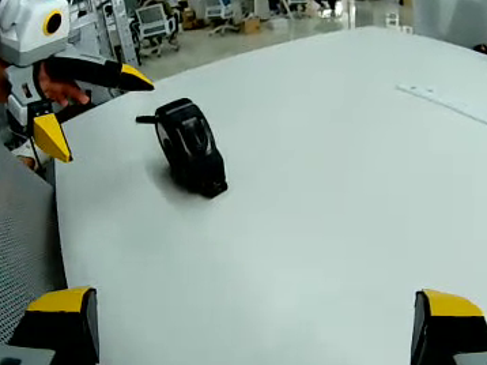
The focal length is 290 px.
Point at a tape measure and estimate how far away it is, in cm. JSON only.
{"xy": [189, 146], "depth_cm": 27.6}
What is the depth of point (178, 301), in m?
0.194
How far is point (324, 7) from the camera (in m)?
4.692
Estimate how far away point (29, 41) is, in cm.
19.8
